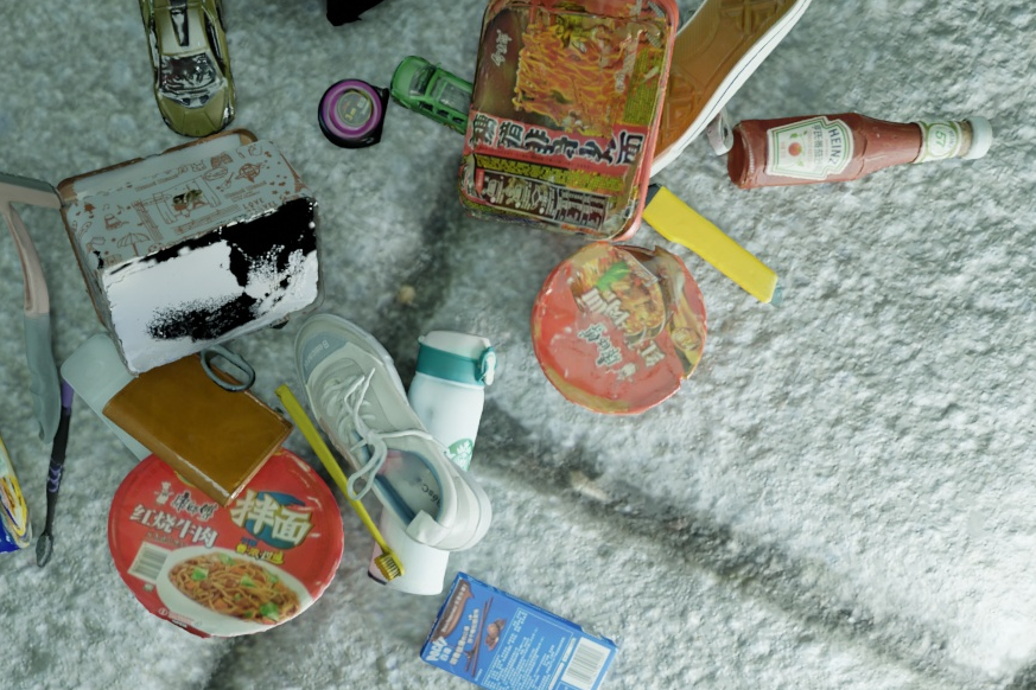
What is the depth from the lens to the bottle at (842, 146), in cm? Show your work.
Opposite edges: (725, 154), (992, 138)
True size across the view ≈ 22.2 cm
Apparent size = sqrt((992 - 725)^2 + (154 - 138)^2) = 267 px
Focal length ≈ 1090 px
Depth = focal length * true size / apparent size = 1090 * 22.2 / 267 = 90.6 cm
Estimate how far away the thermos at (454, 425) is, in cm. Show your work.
Opposite edges: (464, 332), (405, 593)
True size across the view ≈ 23.0 cm
Apparent size = sqrt((464 - 405)^2 + (593 - 332)^2) = 268 px
Depth = focal length * true size / apparent size = 1090 * 23.0 / 268 = 93.5 cm
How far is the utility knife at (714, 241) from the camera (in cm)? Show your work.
Opposite edges: (646, 196), (777, 296)
True size across the view ≈ 14.2 cm
Apparent size = sqrt((777 - 646)^2 + (296 - 196)^2) = 165 px
Depth = focal length * true size / apparent size = 1090 * 14.2 / 165 = 93.8 cm
